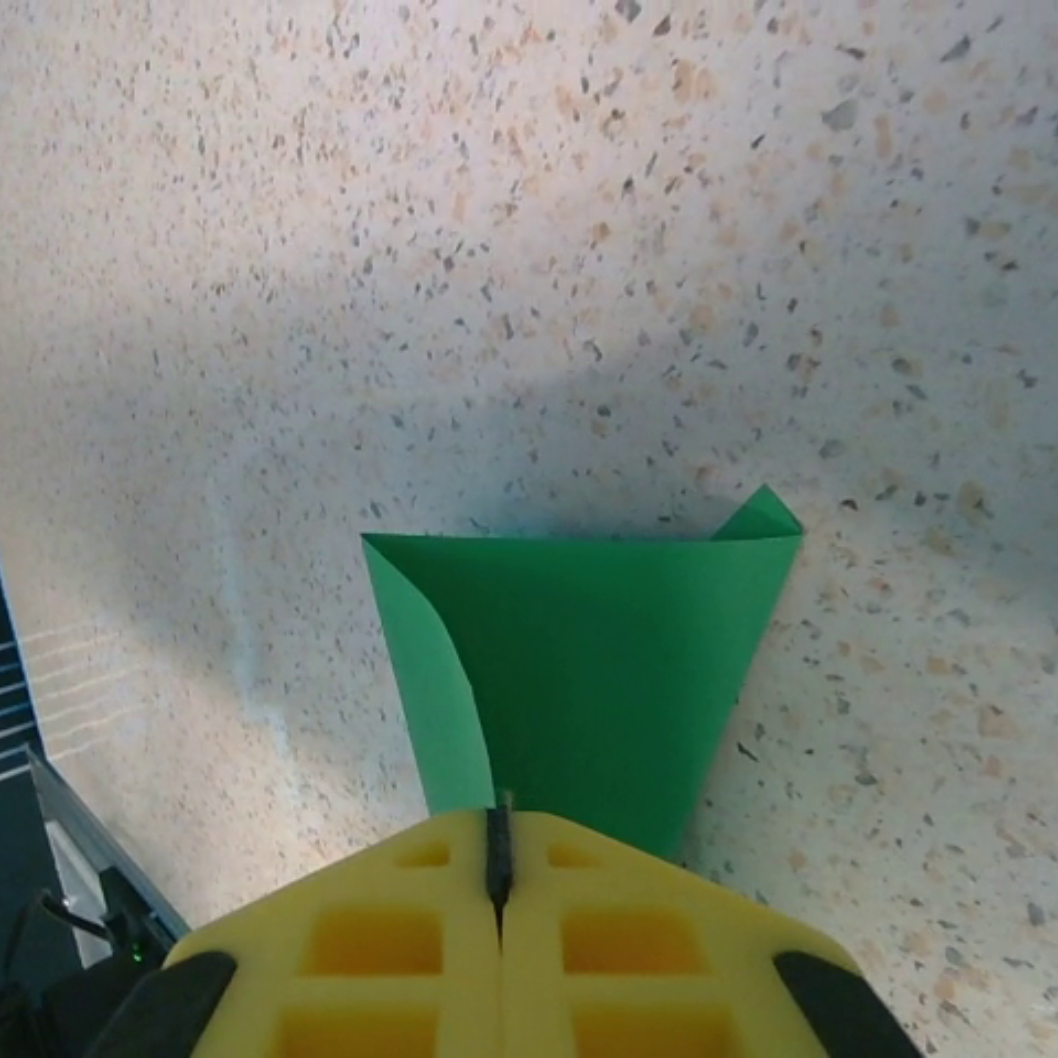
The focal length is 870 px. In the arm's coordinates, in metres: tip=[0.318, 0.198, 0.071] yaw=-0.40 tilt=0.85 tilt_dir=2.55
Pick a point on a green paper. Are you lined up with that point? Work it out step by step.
Green paper: pixel (571, 671)
Spot straight below the gripper: (809, 673)
Offset right in the picture ≈ -0.030 m
Offset up in the picture ≈ -0.004 m
Picture right, in the arm's axes = (cos(yaw), sin(yaw)) = (cos(-0.40), sin(-0.40)) = (0.921, -0.389)
Picture up, in the arm's axes = (-sin(yaw), cos(yaw)) = (0.389, 0.921)
Move = offset right × picture right + offset up × picture up = -0.030 × (0.921, -0.389) + (-0.004) × (0.389, 0.921) = (-0.029, 0.008) m
Target = tip + move = (0.318, 0.198) + (-0.029, 0.008) = (0.289, 0.206) m
Length of the move = √((-0.029)² + 0.008²) = 0.030 m
Lined up (within 0.02 m)? 0.030 ≥ 0.02, so no
